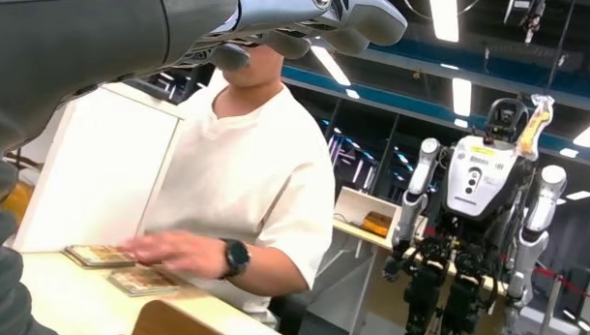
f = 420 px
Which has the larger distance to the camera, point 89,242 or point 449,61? point 449,61
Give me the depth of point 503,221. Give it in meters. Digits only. 1.83
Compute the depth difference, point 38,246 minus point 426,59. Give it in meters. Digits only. -3.66
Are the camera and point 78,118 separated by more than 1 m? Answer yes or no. No.
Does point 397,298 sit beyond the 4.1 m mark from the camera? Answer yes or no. No.
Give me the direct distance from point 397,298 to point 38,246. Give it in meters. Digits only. 2.63
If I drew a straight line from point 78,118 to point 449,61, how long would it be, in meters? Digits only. 4.14
